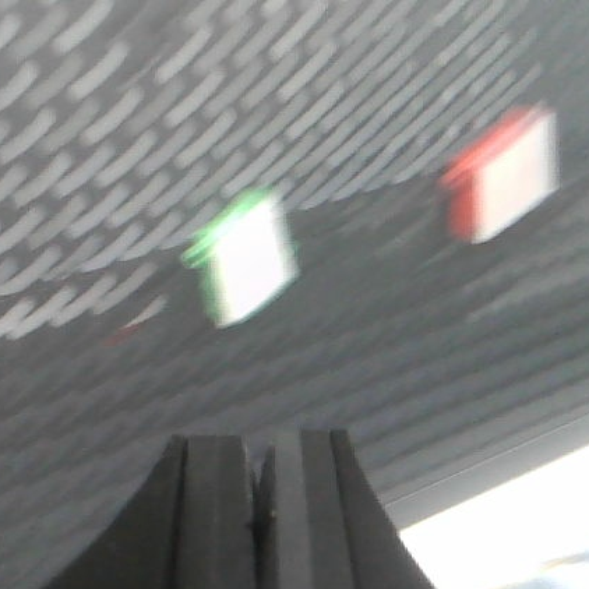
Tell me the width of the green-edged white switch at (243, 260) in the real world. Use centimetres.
About 4.7 cm.
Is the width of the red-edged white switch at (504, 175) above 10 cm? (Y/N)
N
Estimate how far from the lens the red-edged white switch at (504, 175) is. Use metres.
0.318 m.
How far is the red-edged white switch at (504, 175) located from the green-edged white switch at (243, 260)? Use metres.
0.131 m
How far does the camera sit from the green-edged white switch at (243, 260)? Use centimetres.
That's 28.3 cm.
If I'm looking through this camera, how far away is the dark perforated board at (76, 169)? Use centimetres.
Roughly 24.8 cm from the viewpoint.
